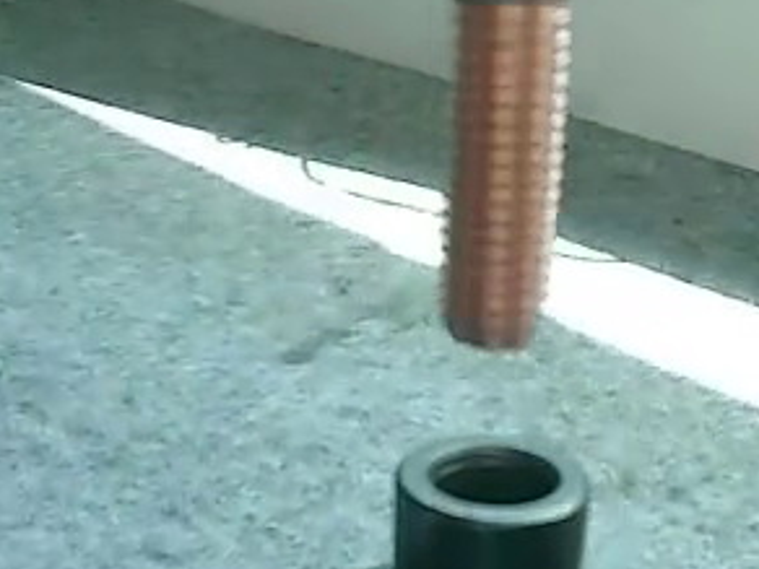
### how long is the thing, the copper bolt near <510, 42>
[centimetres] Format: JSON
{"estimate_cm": 2.9}

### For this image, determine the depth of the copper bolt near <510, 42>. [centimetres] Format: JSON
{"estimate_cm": 9.2}

